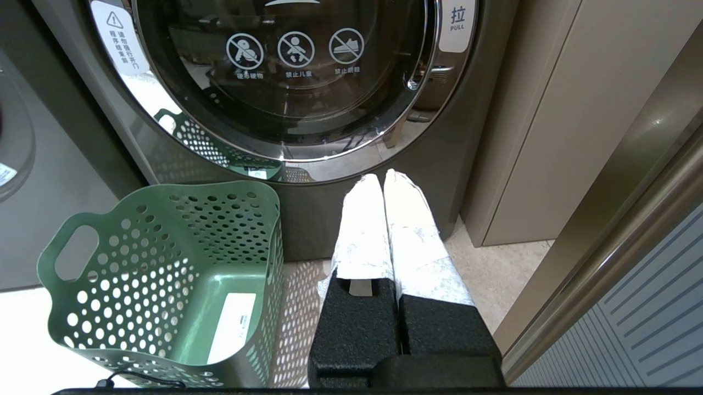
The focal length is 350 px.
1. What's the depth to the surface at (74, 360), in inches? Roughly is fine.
~29 inches
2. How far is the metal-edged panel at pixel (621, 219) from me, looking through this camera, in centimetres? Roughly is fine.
~32 centimetres
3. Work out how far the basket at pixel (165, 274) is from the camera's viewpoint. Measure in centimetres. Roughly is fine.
~73 centimetres
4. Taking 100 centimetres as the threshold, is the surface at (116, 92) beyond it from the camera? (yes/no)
No
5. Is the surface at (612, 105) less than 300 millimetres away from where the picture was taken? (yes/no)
No
